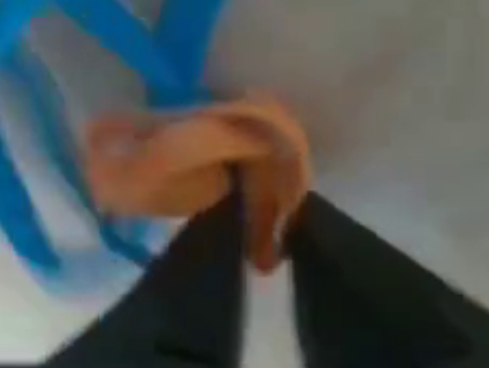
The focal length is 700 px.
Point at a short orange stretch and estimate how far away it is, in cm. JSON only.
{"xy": [167, 156], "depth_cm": 9.9}
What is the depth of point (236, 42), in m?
0.093
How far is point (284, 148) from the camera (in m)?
0.099
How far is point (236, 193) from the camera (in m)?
0.103
